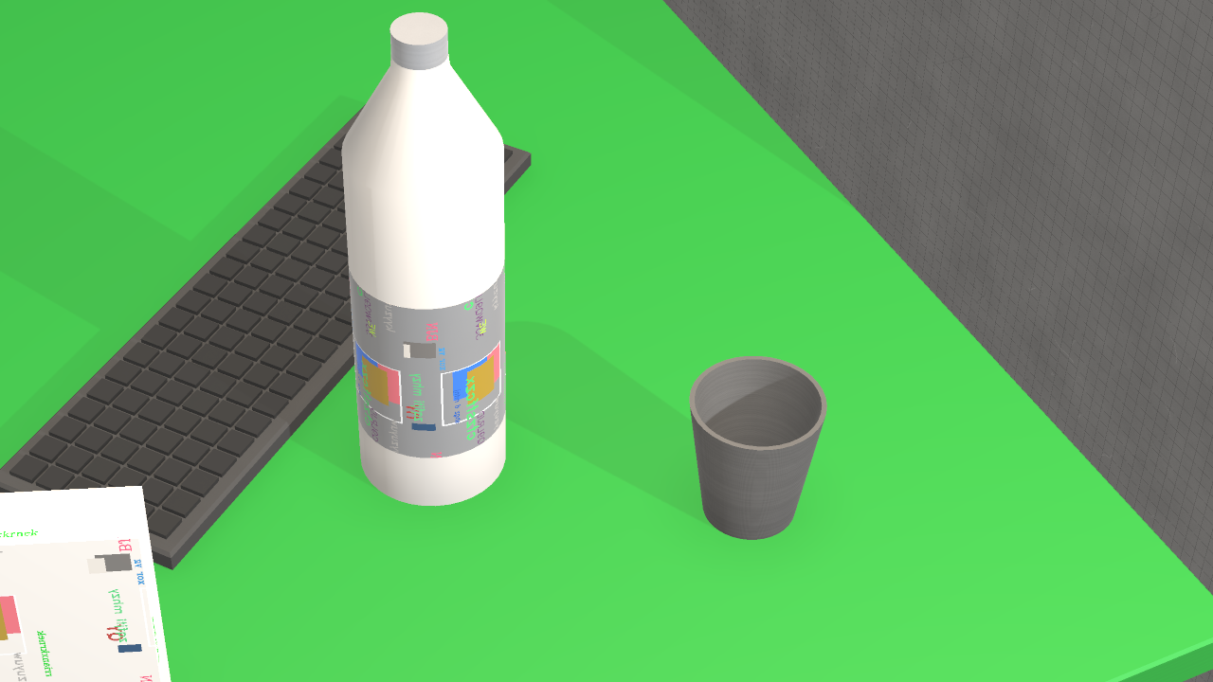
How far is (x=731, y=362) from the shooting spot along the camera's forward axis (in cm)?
141.1

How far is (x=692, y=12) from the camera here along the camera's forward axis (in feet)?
6.736

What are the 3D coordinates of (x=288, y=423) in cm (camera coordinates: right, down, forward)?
(-19.3, 5.0, 146.8)

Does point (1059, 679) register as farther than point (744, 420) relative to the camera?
No

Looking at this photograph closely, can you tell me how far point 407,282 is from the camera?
52.03 inches

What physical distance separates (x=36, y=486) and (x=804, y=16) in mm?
745

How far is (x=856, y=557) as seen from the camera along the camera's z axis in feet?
4.639

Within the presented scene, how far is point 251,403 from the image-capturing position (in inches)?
58.16

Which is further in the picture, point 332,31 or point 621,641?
point 332,31

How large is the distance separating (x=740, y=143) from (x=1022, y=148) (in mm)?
199

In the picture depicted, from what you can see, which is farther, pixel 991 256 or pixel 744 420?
pixel 991 256

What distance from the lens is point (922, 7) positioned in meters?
1.709

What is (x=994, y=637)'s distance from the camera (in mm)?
1370

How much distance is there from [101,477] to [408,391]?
198 millimetres

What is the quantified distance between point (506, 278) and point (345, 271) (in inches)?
4.19

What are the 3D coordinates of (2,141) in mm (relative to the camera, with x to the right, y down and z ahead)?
(-422, -139, 1691)

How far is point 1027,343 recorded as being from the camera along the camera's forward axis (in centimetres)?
171.3

